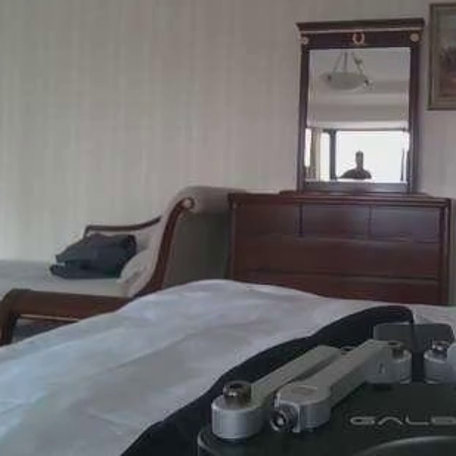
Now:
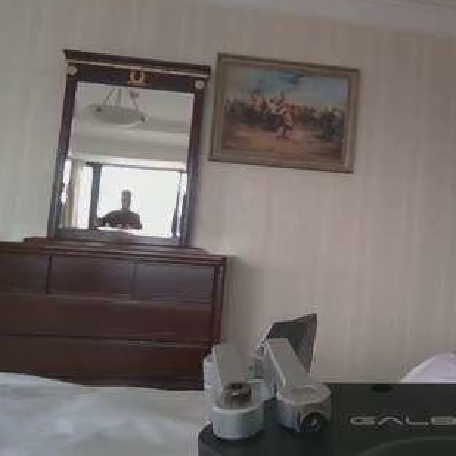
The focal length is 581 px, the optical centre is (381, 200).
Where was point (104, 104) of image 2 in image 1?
[333, 71]
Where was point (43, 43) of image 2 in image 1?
[280, 20]
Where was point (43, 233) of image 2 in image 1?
[294, 187]
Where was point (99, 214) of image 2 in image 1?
[338, 173]
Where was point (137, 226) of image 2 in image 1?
[370, 177]
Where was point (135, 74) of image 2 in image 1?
[356, 36]
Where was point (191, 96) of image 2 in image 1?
[407, 50]
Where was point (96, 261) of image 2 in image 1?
[338, 208]
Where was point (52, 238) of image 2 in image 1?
[301, 190]
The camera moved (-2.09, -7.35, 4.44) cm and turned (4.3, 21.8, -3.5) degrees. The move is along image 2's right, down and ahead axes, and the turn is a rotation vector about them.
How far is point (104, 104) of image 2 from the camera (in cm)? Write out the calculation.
Same point in image 1: (333, 71)
Lens distortion: small
Without the rotation = (333, 71) rotated by (-4.3, -21.8, 3.5) degrees = (102, 95)
Parallax in y = 95 − 104 = -9 px, too small to triangulate
Depth ≈ 303.4 cm
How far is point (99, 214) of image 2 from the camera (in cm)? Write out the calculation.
Same point in image 1: (338, 173)
Lens distortion: small
Without the rotation = (338, 173) rotated by (-4.3, -21.8, 3.5) degrees = (98, 206)
Parallax in y = 206 − 214 = -8 px, too small to triangulate
Depth ≈ 298.6 cm
